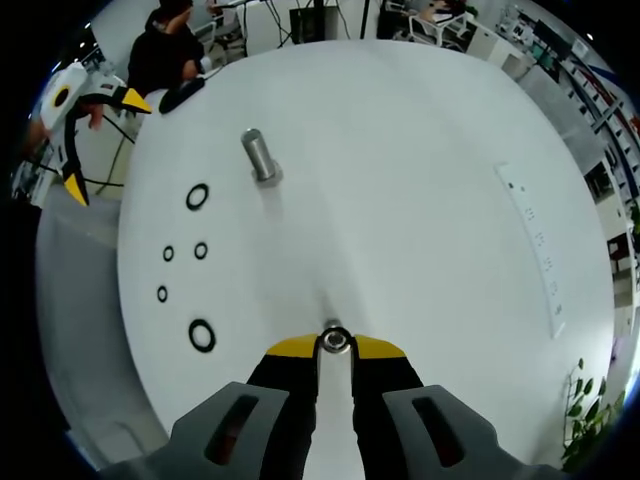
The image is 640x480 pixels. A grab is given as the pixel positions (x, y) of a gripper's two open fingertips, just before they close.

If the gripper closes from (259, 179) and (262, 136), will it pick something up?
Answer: Yes

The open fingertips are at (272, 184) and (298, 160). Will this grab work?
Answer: No

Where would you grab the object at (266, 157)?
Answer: [[240, 167], [279, 149]]

